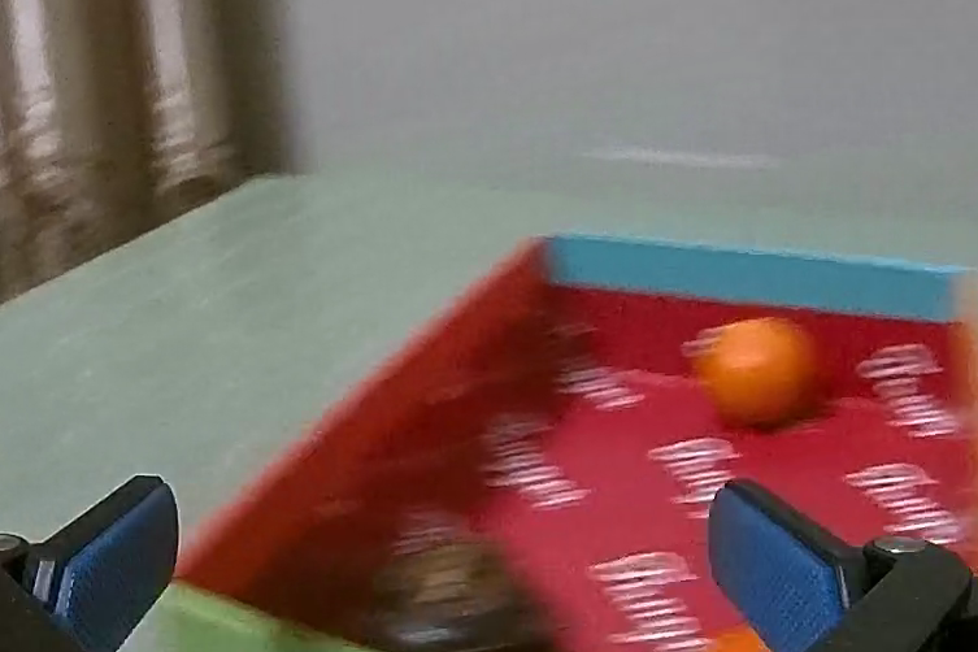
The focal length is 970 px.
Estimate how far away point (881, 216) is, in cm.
54.7
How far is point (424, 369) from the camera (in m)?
0.294
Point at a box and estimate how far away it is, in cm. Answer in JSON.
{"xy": [551, 425], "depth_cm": 34.9}
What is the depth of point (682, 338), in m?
0.365
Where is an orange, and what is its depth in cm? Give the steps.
Location: (753, 372)
Edge pixels: (756, 318), (756, 426)
Apparent span = 426 − 318 = 108 px
Actual span ≈ 3.8 cm
Depth = focal length × actual span ÷ apparent span = 970 × 3.8 ÷ 108 = 34.1 cm
